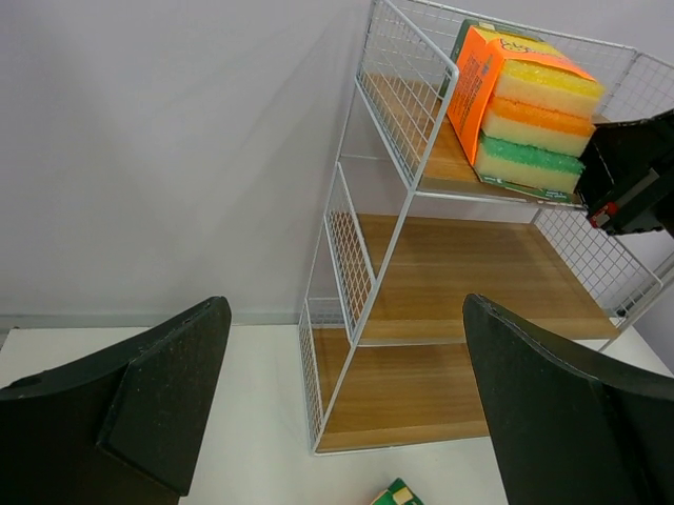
Could you tell me how far apart point (x=427, y=21) and point (x=178, y=56) really are?
243 mm

Find the depth of point (x=6, y=345).
550 mm

From this vantage point, how far off is point (x=427, y=21)?
386 mm

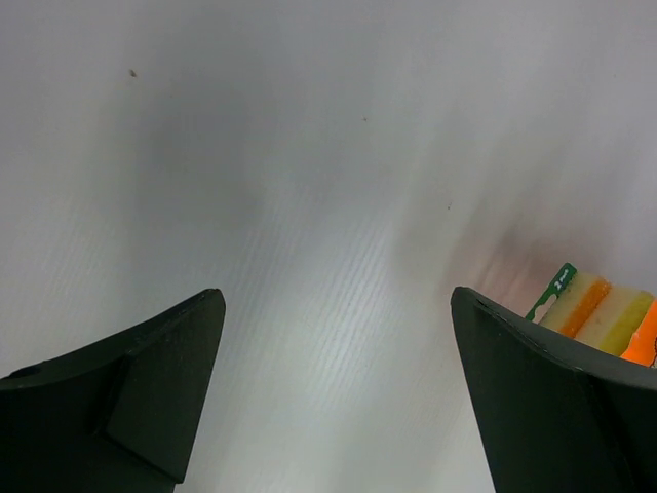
Could you tell me how far apart point (x=91, y=428) and point (x=101, y=58) really are?
212 mm

Find the depth of point (x=209, y=194).
241 mm

From this vantage point, how far off is point (x=168, y=364)?
105 mm

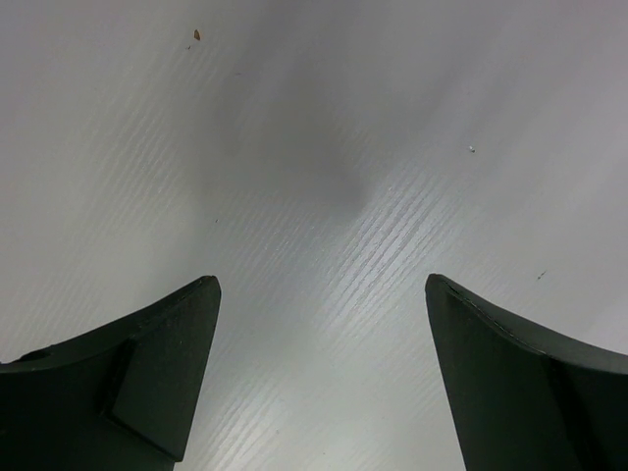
Could you tell me how far apart point (x=507, y=286) and point (x=253, y=286) really are?
140 mm

Find the depth of point (x=346, y=390).
230 mm

From this vantage point, how far off is point (x=198, y=332)?
127 mm

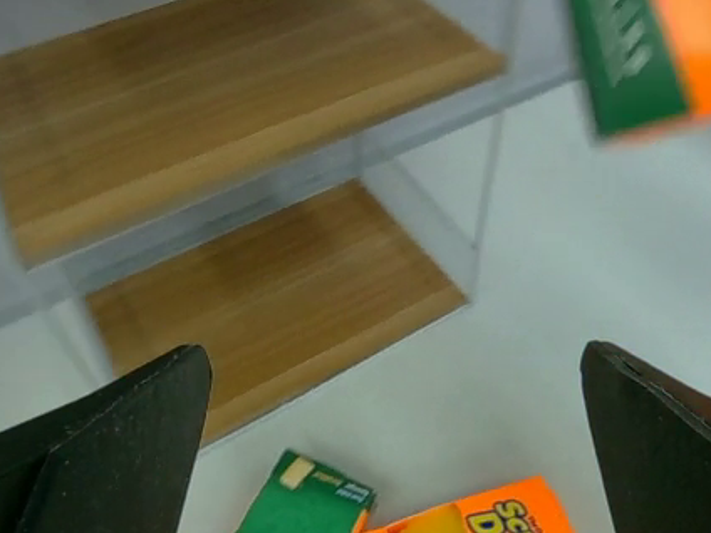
Could you tell me how far apart point (x=145, y=354) and point (x=52, y=218) really are?
249 mm

Find the depth of point (x=52, y=218).
331 mm

From this vantage point, how far off is point (x=202, y=456)?
510 mm

